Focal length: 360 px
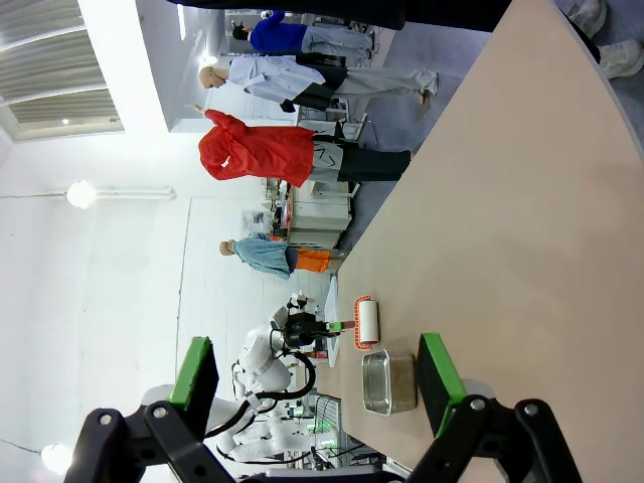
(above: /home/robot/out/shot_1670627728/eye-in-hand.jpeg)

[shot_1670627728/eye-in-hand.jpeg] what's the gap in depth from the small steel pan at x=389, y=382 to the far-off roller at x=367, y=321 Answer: 23.7cm
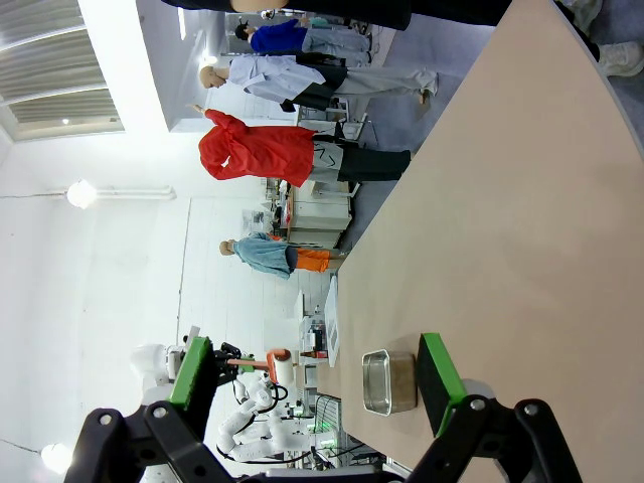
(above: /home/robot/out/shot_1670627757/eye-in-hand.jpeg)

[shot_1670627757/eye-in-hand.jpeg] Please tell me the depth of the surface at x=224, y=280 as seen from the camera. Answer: 489.3cm
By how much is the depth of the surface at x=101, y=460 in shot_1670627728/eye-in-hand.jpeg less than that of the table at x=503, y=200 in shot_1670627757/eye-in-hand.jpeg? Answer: 34.0cm
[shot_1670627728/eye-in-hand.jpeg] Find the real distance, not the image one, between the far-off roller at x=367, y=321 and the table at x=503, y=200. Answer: 51.5cm
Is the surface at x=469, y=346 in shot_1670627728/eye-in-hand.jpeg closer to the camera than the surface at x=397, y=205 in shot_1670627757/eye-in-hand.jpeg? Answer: yes
